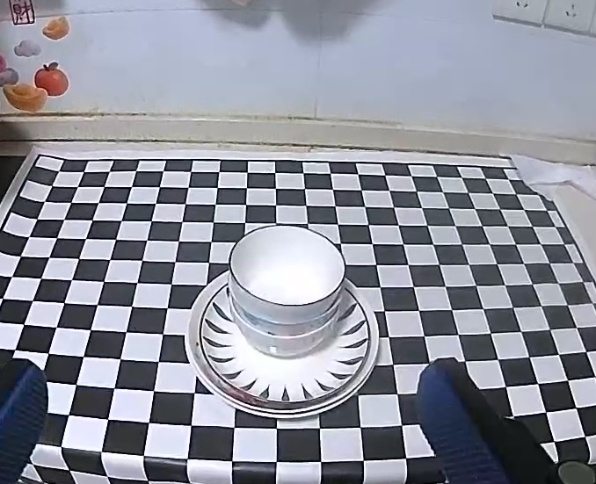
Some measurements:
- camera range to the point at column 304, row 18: 0.755 metres
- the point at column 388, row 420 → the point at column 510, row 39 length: 0.606 metres
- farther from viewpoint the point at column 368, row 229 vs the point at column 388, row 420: the point at column 368, row 229
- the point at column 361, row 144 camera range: 0.900 metres
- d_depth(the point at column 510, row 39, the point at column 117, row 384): 0.222 metres
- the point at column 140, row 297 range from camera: 0.644 metres
